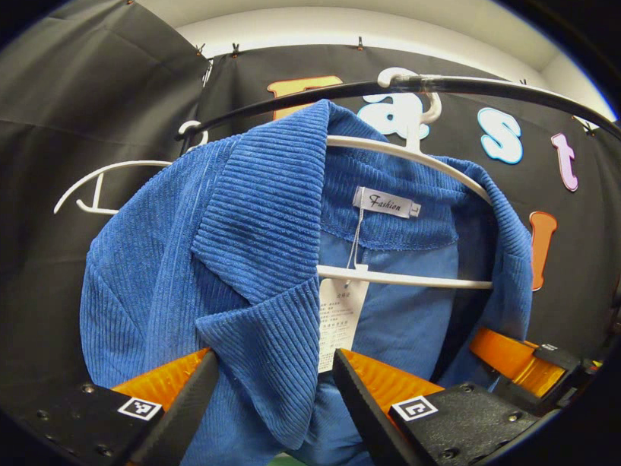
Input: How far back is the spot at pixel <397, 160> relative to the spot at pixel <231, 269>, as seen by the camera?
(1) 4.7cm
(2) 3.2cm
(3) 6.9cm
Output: 3
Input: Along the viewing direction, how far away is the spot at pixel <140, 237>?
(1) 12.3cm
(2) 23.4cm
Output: 1
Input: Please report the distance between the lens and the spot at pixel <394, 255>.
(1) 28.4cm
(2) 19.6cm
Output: 2
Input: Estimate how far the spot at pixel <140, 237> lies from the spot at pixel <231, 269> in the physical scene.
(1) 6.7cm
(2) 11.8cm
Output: 1
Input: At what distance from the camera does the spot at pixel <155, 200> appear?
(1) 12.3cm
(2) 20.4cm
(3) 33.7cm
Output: 1
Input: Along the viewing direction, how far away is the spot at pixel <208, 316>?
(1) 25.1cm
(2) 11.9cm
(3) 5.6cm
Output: 2
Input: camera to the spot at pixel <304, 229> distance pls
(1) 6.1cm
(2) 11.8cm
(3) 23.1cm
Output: 2
